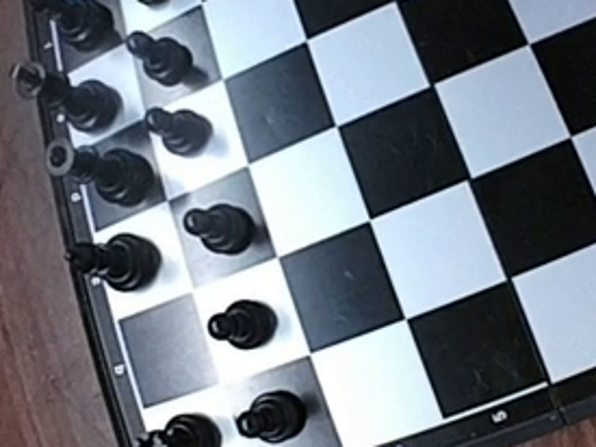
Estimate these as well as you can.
### The point at (x=330, y=339) — depth?
Around 8.7 inches

### distance from the point at (x=42, y=211) to the point at (x=330, y=339)?
Around 5.3 inches

### Determine whether the point at (x=3, y=22) is positioned farther from the camera than the point at (x=46, y=96). (Y/N)
Y

### Work out how far the point at (x=42, y=211) is from the camera's viewpoint.
Around 11.2 inches

### In this picture, how far from the camera is the point at (x=187, y=109)?
Around 9.7 inches

### Is the point at (x=111, y=94) nearer the camera than the point at (x=449, y=40), or is it the reverse?
The point at (x=449, y=40)

